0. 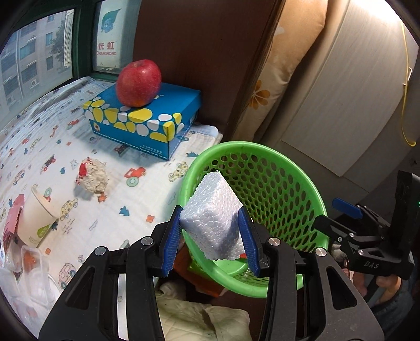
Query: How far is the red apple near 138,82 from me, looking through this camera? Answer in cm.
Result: It's about 21.5 cm away.
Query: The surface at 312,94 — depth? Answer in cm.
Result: 43.8 cm.
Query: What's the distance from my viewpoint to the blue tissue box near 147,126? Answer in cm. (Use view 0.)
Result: Close to 24.0 cm.
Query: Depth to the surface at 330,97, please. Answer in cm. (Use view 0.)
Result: Looks like 40.7 cm.
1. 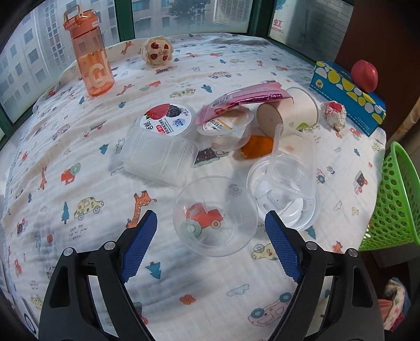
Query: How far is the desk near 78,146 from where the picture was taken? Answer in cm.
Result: Roughly 20.2 cm from the viewpoint.
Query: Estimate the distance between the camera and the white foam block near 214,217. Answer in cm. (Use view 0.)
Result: I'd estimate 10.8 cm.
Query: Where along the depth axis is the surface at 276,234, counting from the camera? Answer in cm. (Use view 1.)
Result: 9.4 cm, roughly.
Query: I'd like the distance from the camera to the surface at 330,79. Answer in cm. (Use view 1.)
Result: Estimated at 27.4 cm.
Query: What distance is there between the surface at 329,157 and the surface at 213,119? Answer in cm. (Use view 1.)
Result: Around 19.7 cm, point to point.
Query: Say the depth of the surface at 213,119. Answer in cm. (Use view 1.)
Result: Approximately 19.7 cm.
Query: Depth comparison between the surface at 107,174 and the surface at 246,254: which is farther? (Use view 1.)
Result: The surface at 107,174 is the more distant one.
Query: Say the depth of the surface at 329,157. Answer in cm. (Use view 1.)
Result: The surface at 329,157 sits about 21.5 cm away.
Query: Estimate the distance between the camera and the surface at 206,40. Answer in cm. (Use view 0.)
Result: Around 25.5 cm.
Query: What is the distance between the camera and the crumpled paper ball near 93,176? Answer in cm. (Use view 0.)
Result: Estimated at 20.6 cm.
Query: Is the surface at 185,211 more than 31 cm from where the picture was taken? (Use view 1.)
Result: No.
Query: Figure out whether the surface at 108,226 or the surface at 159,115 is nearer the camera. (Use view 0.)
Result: The surface at 108,226, it seems.
